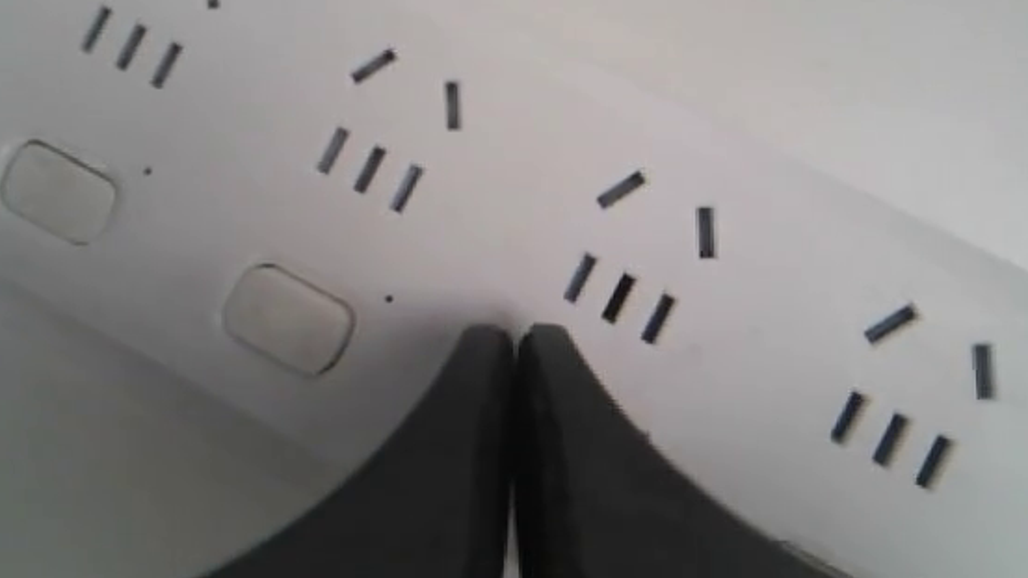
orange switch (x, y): not in view
switch (x, y): [285, 320]
